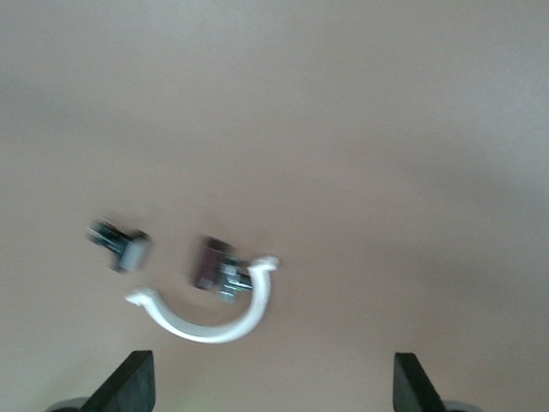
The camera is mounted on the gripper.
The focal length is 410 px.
- d(the spot at (156, 172), the spot at (512, 239)) (mm): 434
- camera-to-spot at (400, 108) distance (mm): 440
- camera range to the spot at (487, 239) (mm): 469
